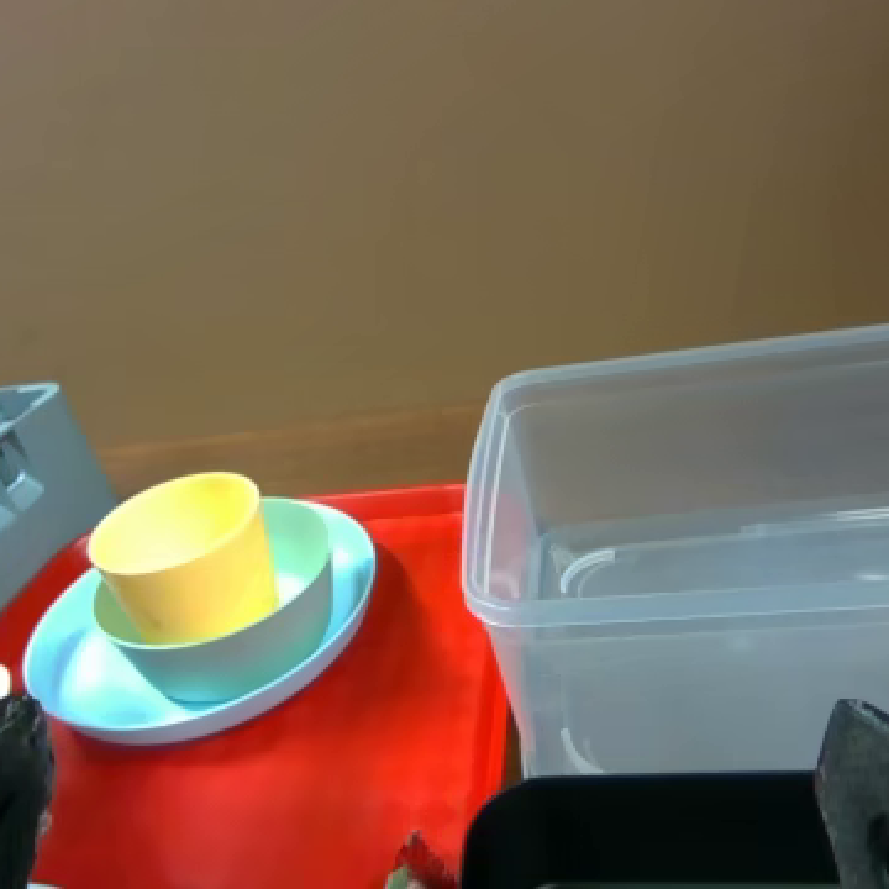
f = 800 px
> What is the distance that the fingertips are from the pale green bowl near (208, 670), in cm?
About 27.8 cm
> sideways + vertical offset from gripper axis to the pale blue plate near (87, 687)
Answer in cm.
Left: 17.2 cm, down: 20.1 cm
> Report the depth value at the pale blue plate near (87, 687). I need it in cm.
About 39.1 cm
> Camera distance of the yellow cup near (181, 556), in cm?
About 34.5 cm
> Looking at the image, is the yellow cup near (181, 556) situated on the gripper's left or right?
Left
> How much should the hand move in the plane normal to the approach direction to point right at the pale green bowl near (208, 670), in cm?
Left: 9.9 cm, down: 16.3 cm
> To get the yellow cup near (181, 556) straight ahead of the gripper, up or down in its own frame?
Down
